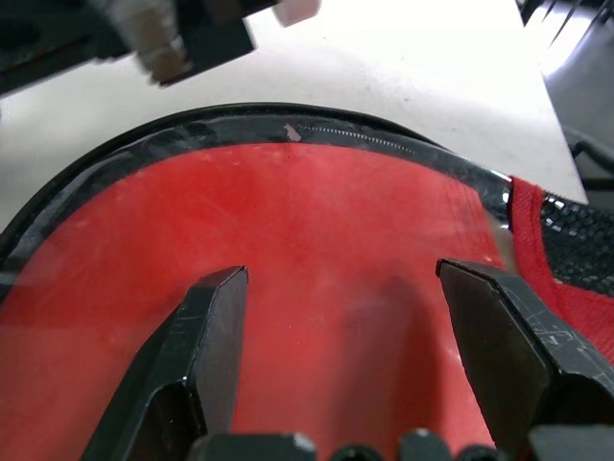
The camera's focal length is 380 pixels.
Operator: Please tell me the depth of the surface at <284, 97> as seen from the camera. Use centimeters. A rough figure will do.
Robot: 19
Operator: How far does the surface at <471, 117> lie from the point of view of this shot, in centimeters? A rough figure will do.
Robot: 19
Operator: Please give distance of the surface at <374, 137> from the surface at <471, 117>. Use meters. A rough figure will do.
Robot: 0.08
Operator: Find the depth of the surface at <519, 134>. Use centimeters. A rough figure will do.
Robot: 19
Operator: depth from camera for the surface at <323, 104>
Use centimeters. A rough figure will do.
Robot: 19
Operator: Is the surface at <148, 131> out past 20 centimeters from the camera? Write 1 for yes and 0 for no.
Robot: 0
